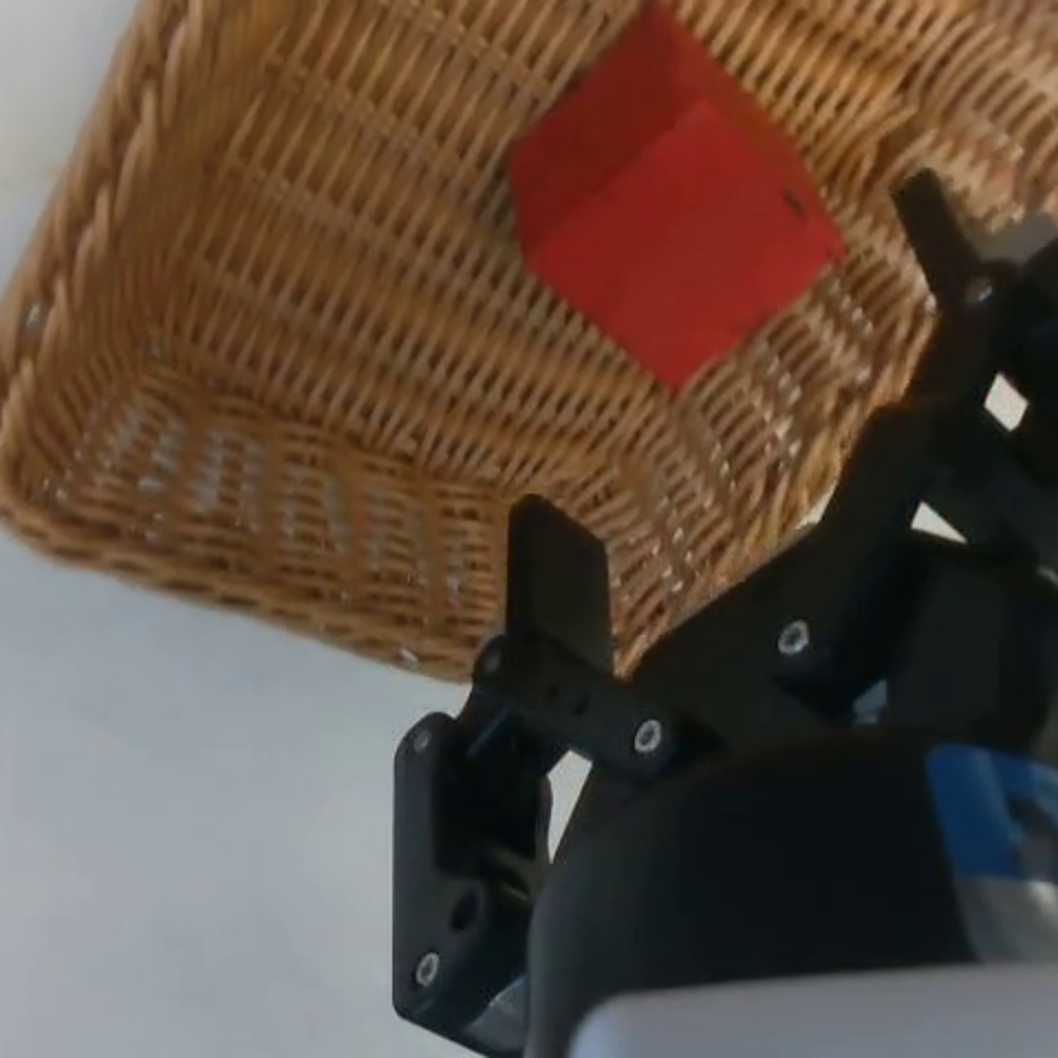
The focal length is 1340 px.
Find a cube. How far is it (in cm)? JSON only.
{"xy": [671, 201], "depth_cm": 26.5}
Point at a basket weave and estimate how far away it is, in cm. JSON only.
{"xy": [236, 373], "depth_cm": 35.1}
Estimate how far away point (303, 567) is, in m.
0.35
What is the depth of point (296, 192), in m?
0.32
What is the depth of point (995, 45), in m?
0.30
